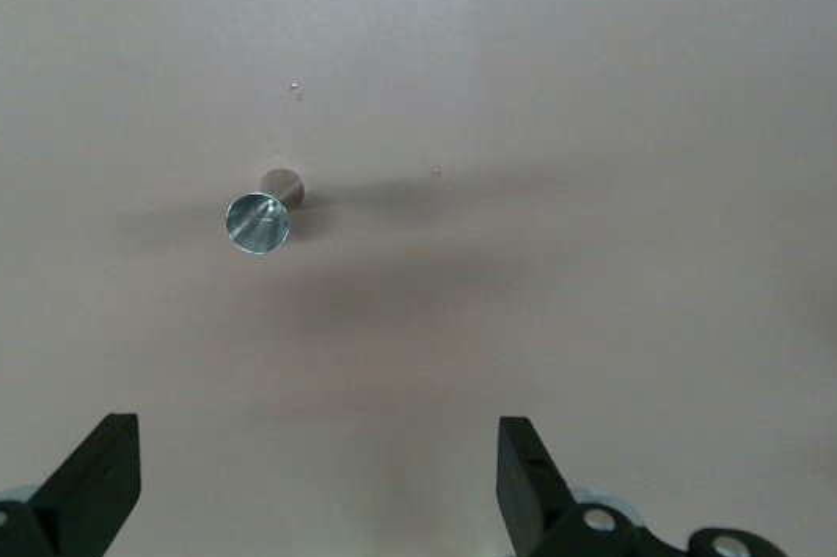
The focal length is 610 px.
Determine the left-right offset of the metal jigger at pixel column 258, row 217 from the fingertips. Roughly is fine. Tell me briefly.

3 inches to the left or so.

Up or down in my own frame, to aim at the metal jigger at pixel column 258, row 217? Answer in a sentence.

Nudge it up.

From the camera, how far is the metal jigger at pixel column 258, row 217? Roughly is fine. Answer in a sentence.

That's 18 inches.

